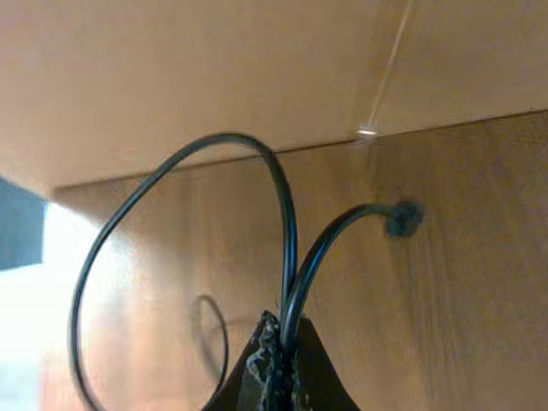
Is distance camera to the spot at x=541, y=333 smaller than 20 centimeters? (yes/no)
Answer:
no
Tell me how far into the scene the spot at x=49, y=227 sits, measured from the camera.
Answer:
44.4 centimeters
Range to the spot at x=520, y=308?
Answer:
37.7 centimeters
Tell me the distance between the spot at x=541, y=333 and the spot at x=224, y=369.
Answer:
33.0 centimeters
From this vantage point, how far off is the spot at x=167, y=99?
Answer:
34.0 centimeters
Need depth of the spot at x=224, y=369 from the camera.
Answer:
37.6 centimeters
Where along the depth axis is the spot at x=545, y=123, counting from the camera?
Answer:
45.7 centimeters
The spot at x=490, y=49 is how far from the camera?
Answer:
34.0 centimeters
